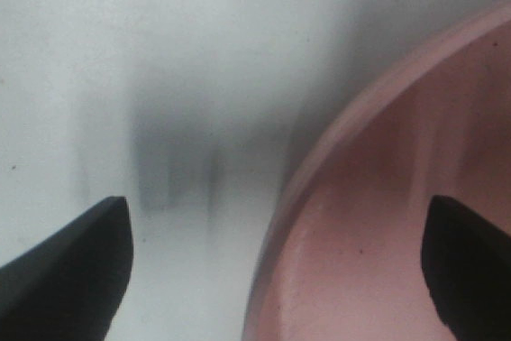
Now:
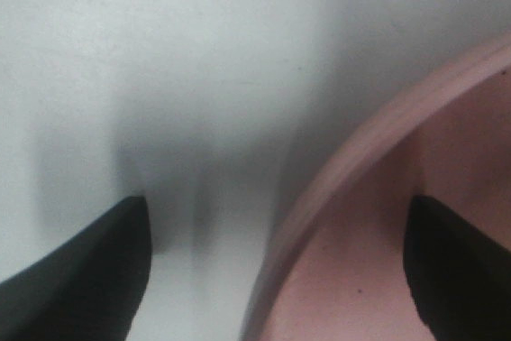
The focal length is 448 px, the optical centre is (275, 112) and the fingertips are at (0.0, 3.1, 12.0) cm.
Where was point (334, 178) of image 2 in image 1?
[335, 136]
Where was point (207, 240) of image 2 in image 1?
[221, 195]
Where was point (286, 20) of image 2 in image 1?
out of view
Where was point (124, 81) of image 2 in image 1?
[150, 50]
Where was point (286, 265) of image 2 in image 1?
[290, 225]
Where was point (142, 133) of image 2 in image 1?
[164, 99]
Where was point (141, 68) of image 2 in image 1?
[165, 38]
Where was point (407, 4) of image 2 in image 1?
out of view
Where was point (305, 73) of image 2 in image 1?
[313, 45]
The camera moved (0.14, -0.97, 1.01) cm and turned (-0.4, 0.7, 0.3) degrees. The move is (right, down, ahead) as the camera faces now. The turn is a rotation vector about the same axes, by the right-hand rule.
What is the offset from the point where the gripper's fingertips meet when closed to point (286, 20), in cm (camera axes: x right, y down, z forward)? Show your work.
Same point in image 1: out of view, so can't triangulate
Estimated depth ≈ 10.7 cm
Right of the camera = (x - centre x) × depth / focal length = (286 - 275) × 10.7 / 448 = 0.3 cm
Down from the camera = (y - centre y) × depth / focal length = (20 - 112) × 10.7 / 448 = -2.2 cm
Offset = (right, down, depth) - fingertips = (0.3, -2.2, 10.7) - (0.0, 3.1, 12.0) = (0.3, -5.3, -1.3) cm
Is that point where the fingertips would close? no
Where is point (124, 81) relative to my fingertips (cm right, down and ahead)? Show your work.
Same point in image 1: (150, 50)
Lens distortion: small
Corrected for the turn = (150, 50) rotated by (0.4, -0.7, -0.3) degrees = (144, 47)
Parallax in y = 47 - 81 = -34 px
Pixels from centre = 47 - 112 = -65 px
Depth = (focal length × move down - pixels from centre × move ahead) / parallax = (448 × (-0.97) - (-65) × 1.01) / (-34) = (-434.56 - (-65.65)) / (-34) = -368.91 / (-34) = 10.9 cm
Right of the camera = (x - centre x) × depth / focal length = (124 - 275) × 10.9 / 448 = -3.7 cm
Down from the camera = (y - centre y) × depth / focal length = (81 - 112) × 10.9 / 448 = -0.8 cm
Offset = (right, down, depth) - fingertips = (-3.7, -0.8, 10.9) - (0.0, 3.1, 12.0) = (-3.7, -3.9, -1.1) cm
Is that point where the fingertips would close? no
